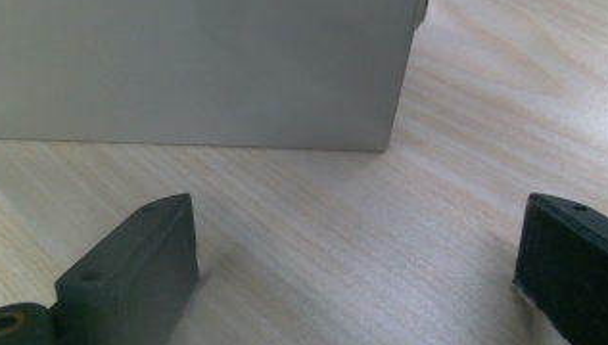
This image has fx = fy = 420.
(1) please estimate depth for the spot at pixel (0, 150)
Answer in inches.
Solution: Approximately 5 inches.
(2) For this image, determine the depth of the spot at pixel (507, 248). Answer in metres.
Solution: Looks like 0.11 metres.
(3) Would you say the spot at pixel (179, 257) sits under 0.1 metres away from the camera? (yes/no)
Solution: Yes
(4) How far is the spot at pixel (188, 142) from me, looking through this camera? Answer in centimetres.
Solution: It's roughly 13 centimetres from the lens.
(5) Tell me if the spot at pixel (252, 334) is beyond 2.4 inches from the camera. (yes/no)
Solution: Yes
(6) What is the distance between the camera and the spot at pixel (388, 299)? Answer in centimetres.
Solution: Its depth is about 10 centimetres.
